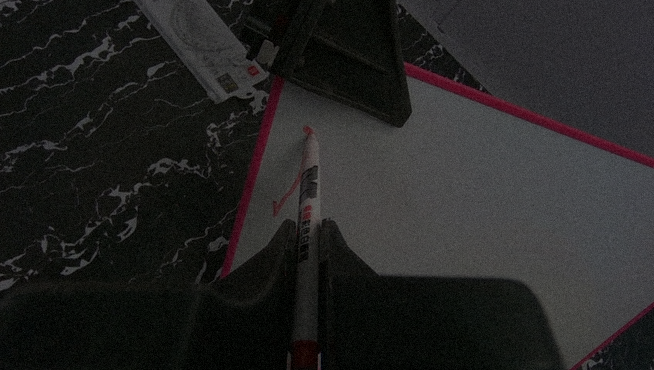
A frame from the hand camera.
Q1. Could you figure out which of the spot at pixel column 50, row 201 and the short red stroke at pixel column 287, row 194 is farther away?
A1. spot at pixel column 50, row 201

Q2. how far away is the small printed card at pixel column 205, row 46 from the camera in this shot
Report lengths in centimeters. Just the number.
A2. 43.2

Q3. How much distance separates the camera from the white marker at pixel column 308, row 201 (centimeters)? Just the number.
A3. 14.3

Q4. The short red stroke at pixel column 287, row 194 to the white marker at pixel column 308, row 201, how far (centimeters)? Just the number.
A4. 8.1

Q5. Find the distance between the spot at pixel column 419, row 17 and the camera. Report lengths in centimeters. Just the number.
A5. 60.7

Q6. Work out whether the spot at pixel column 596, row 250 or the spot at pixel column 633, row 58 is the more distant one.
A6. spot at pixel column 633, row 58

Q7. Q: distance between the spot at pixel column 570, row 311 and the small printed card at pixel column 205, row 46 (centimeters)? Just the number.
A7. 51.6

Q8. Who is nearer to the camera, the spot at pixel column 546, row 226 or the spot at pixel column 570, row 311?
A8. spot at pixel column 546, row 226

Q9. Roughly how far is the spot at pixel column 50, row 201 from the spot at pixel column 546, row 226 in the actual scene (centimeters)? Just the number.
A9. 45.3

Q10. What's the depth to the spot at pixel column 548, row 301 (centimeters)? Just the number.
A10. 31.7

